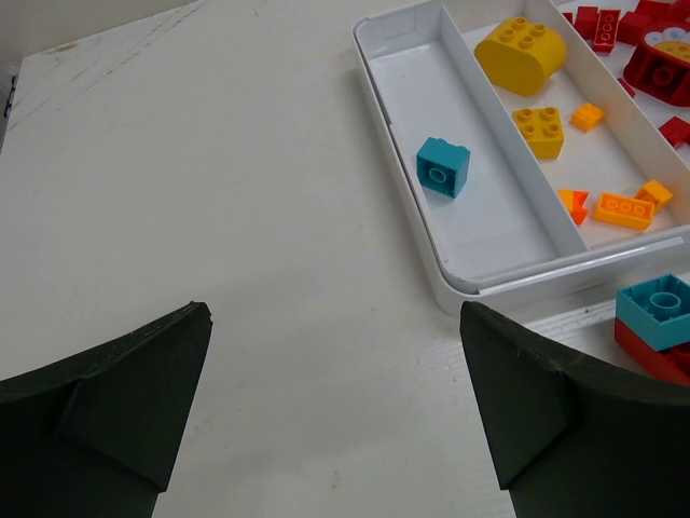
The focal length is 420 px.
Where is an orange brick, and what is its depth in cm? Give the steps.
Location: (621, 210)
Endpoints: (621, 226), (627, 198)
Apparent size = √((627 - 621)² + (226 - 198)²) = 29 px
Actual size ≈ 1.9 cm
Distance from the camera = focal length × actual size / apparent size = 420 × 1.9 / 29 = 27.5 cm
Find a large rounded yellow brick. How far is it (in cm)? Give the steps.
Location: (519, 56)
Endpoints: (496, 29), (545, 79)
Apparent size = √((545 - 496)² + (79 - 29)²) = 70 px
Actual size ≈ 5.6 cm
Distance from the camera = focal length × actual size / apparent size = 420 × 5.6 / 70 = 33.6 cm
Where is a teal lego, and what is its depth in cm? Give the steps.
Location: (442, 161)
Endpoints: (417, 158), (467, 175)
Apparent size = √((467 - 417)² + (175 - 158)²) = 53 px
Actual size ≈ 3.6 cm
Distance from the camera = focal length × actual size / apparent size = 420 × 3.6 / 53 = 28.5 cm
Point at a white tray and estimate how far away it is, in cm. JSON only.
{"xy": [501, 245], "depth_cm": 28.1}
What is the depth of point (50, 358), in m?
0.31
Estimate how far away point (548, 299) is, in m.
0.27
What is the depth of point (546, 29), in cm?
31.6
